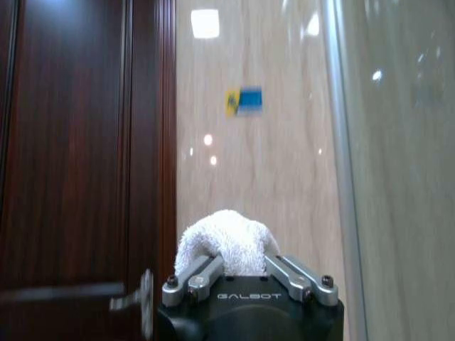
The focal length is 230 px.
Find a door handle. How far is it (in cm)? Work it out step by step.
Position in the image: (143, 296)
Edges: (109, 304), (152, 304)
Size in the image = 152 - 109 = 43 px
True size: about 13.7 cm
Distance = focal length * true size / size in the image = 230 * 13.7 / 43 = 73.3 cm
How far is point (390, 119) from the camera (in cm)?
71.9
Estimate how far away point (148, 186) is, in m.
0.789
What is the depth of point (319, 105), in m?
0.738
